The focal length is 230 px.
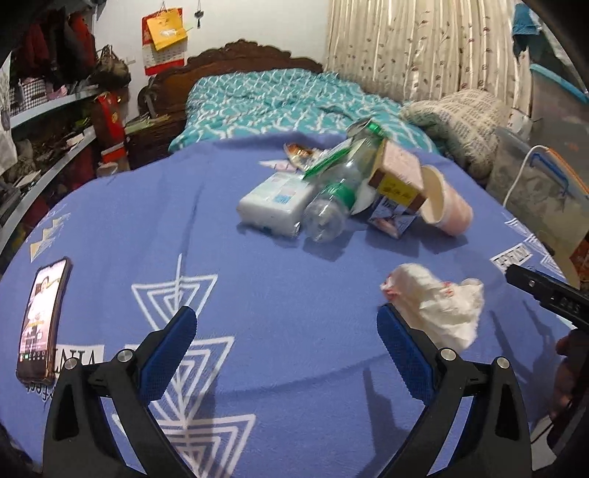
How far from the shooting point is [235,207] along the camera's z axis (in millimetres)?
284

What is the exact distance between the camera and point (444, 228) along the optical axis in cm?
22.0

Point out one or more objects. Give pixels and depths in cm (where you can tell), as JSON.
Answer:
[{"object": "phone", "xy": [42, 320]}, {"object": "teal quilt", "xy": [280, 99], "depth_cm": 112.7}, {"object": "clear plastic bottle", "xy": [331, 206]}, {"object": "blue blanket", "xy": [258, 279], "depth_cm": 19.7}, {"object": "white tissue pack", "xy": [274, 202], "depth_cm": 23.2}, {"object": "pink paper cup", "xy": [447, 208], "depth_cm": 20.3}]

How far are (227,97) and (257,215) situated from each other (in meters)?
1.610

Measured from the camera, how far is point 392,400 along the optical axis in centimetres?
11.7

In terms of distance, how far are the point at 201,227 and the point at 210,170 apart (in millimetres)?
184

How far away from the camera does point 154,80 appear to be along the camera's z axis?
130.4 centimetres

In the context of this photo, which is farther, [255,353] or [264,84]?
[264,84]

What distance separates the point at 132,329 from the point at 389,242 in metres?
0.273

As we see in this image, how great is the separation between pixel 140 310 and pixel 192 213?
0.145 meters

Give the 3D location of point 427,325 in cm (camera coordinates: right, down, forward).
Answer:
(9.1, 5.2, 12.0)

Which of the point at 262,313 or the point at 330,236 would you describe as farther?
the point at 330,236

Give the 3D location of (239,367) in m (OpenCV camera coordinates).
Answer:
(-0.034, 0.084, 0.137)

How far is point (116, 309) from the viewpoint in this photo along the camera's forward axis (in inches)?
6.22

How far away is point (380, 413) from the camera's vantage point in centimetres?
11.1

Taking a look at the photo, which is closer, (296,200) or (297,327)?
(297,327)

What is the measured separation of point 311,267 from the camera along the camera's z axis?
0.688ft

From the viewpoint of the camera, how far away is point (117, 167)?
1346 millimetres
